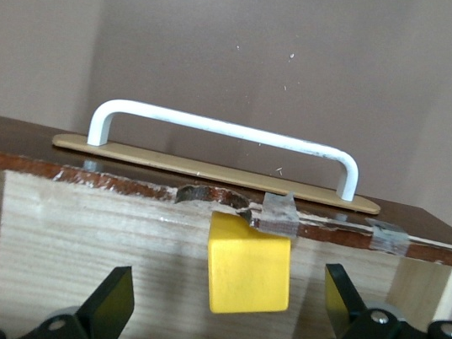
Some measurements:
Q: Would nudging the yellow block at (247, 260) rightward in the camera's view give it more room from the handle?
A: Yes.
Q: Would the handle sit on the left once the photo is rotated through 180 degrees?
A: No.
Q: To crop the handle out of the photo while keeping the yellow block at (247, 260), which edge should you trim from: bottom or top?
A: Top.
